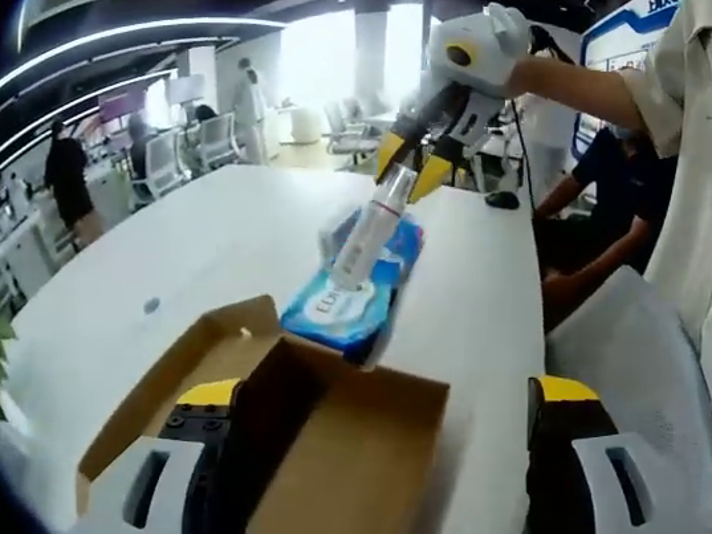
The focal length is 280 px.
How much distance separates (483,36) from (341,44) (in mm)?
5160

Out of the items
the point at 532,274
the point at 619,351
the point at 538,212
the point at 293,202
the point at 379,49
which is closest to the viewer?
the point at 619,351

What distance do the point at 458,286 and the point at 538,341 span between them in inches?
6.01

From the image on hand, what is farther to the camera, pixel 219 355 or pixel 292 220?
pixel 292 220

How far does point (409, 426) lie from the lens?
24.4 centimetres

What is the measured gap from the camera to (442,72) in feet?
0.66

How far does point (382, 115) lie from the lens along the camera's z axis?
2.26m

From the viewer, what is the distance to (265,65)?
166.35 inches

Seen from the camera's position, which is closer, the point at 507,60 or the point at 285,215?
the point at 507,60

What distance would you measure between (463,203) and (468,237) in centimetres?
17.9

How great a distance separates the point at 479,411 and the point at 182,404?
0.28 m

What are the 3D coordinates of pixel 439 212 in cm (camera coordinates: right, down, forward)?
(19.3, -12.7, 62.2)

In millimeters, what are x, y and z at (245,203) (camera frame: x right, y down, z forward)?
(-307, -172, 719)

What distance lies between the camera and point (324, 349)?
22.9 centimetres

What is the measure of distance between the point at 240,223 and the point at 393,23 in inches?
187.46

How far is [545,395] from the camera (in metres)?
0.08

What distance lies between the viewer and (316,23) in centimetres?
359.4

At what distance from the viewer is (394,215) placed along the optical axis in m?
0.24

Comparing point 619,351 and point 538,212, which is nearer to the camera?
point 619,351

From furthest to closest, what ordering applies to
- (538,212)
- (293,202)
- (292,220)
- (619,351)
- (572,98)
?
(538,212) → (293,202) → (292,220) → (572,98) → (619,351)

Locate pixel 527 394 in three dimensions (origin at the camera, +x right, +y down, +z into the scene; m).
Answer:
(0.192, 0.150, 0.254)

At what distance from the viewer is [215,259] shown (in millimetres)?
507

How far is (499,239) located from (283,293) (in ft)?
1.41
